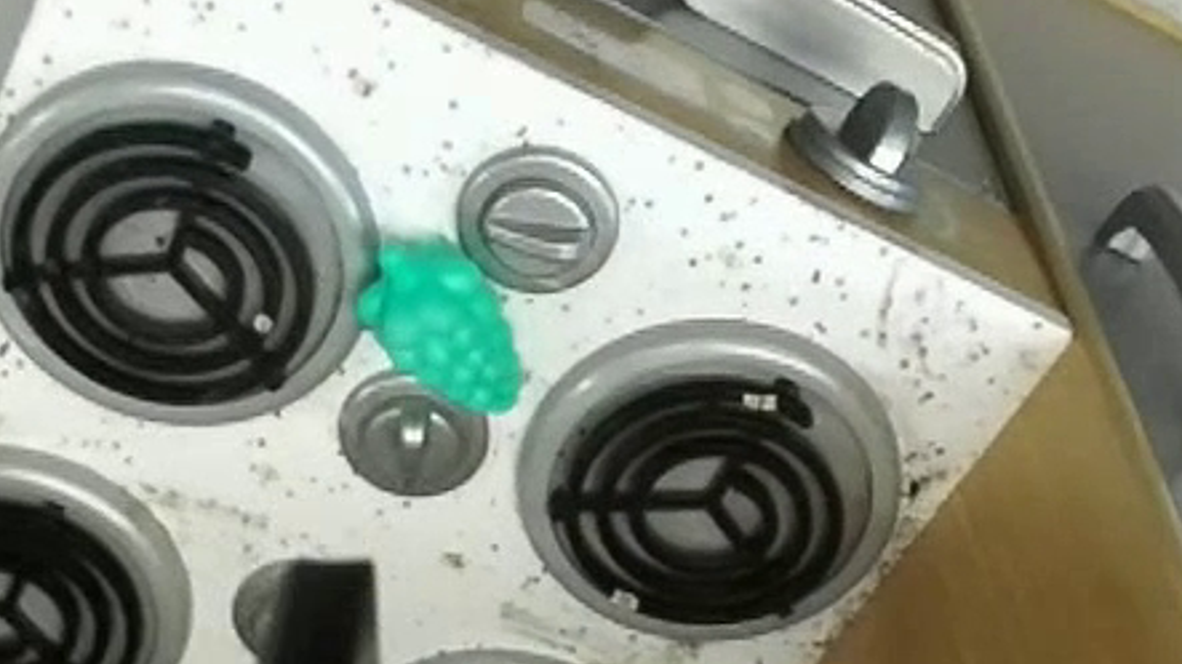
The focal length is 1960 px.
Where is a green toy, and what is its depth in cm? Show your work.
Location: (444, 326)
Edge pixels: (376, 257), (518, 399)
Size in the image = sqrt((518 - 376)^2 + (399 - 257)^2) = 201 px
True size ≈ 6.9 cm
Depth = focal length * true size / size in the image = 1960 * 6.9 / 201 = 67.3 cm
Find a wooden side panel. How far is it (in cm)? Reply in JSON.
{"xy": [975, 660], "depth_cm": 64.0}
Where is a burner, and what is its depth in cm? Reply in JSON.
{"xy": [169, 273], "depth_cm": 65.4}
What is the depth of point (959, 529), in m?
0.679
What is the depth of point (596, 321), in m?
0.661
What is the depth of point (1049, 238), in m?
0.717
